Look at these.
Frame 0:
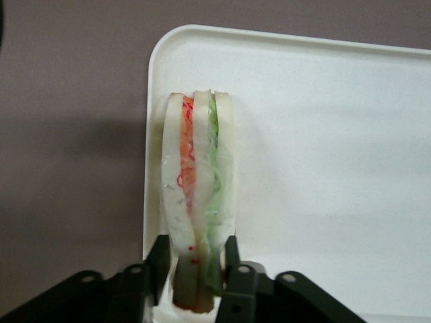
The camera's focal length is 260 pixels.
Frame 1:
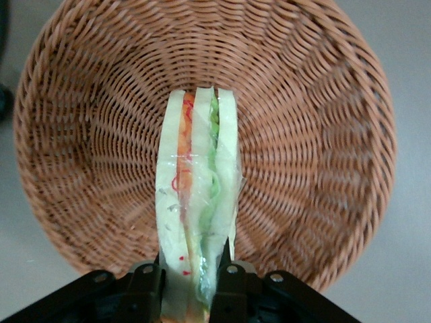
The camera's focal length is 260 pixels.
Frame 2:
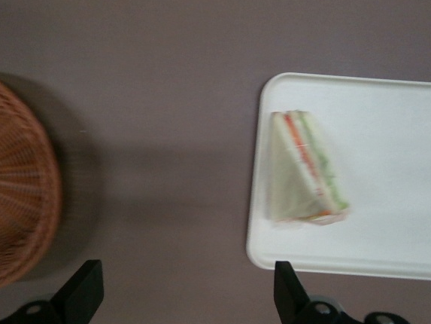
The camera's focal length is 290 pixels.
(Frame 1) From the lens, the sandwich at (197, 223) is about 13 centimeters away.
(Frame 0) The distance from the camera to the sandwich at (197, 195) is 14 centimeters.
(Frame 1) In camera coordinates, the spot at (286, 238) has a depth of 25 centimeters.
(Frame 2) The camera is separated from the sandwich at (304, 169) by 33 centimeters.
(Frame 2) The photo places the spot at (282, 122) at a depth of 37 centimeters.
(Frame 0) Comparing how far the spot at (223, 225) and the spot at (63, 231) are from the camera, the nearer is the spot at (223, 225).
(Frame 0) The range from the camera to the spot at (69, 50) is 21 centimeters.
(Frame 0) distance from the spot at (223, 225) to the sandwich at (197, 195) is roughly 2 centimeters
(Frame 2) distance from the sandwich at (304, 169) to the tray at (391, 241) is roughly 20 centimeters
